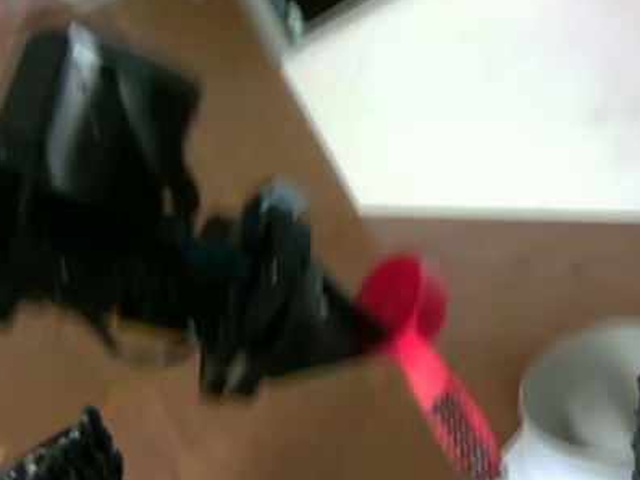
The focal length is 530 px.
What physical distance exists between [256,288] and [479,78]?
1.772 ft

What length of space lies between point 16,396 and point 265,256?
800 millimetres

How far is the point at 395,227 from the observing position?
98.7 centimetres

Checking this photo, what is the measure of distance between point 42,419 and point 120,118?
85.6 cm

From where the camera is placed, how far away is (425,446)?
48.2 centimetres

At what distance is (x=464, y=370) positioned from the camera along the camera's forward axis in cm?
54.3

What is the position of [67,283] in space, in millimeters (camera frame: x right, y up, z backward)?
(-109, -19, -234)

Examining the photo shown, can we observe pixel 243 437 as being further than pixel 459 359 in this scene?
Yes

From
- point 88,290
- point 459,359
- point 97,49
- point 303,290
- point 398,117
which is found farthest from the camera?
point 398,117

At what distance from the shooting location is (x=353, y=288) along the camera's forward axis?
84.7cm

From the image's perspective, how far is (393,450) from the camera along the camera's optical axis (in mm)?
499

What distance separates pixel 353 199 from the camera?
113.6 centimetres

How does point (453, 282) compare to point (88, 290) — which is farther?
point (453, 282)

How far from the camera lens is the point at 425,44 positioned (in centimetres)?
72.4

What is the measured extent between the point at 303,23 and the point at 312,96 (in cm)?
13.7

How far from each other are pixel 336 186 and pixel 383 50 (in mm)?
382

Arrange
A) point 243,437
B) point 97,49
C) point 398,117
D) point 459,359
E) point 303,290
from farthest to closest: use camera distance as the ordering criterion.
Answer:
point 398,117 → point 243,437 → point 459,359 → point 303,290 → point 97,49

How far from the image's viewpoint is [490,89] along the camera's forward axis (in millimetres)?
677

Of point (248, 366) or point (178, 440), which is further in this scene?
point (178, 440)

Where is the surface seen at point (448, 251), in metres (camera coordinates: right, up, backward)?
(0.198, -0.018, -0.794)

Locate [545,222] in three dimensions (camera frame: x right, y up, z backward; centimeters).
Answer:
(31.9, 2.5, -72.1)

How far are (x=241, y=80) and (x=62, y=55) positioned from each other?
0.843 m

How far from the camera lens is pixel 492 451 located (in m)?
0.208
